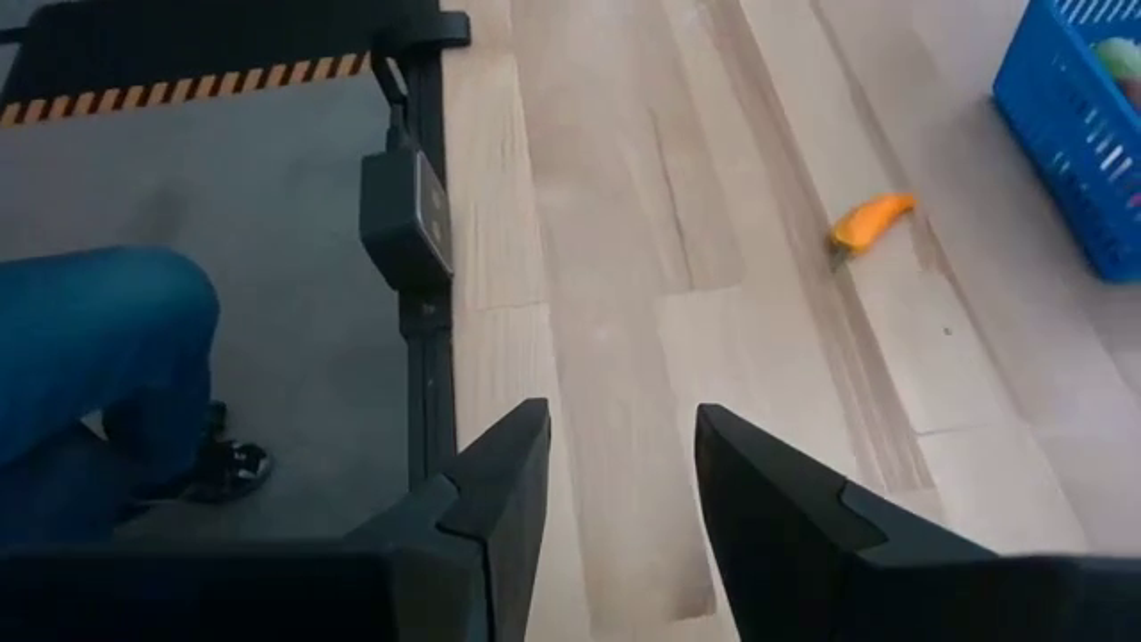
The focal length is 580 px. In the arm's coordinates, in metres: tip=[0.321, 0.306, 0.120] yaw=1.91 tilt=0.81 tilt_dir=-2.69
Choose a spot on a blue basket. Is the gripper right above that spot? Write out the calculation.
Blue basket: at (1067, 109)
Going straight down, the gripper lands at: (639, 516)
Error right in the image ~ 0.201 m
Error up in the image ~ 0.172 m
Image right, in the arm's axes = (cos(yaw), sin(yaw)) = (cos(1.91), sin(1.91)) = (-0.333, 0.943)
Image up, in the arm's axes = (-sin(yaw), cos(yaw)) = (-0.943, -0.333)
Move = error right * image right + error up * image up = 0.201 * (-0.333, 0.943) + 0.172 * (-0.943, -0.333) = (-0.229, 0.132) m
New position = tip + move = (0.321, 0.306) + (-0.229, 0.132) = (0.092, 0.438) m
Distance to move = sqrt((-0.229)**2 + 0.132**2) = 0.264 m
Lined up (within 0.02 m)? 0.264 >= 0.02, so no
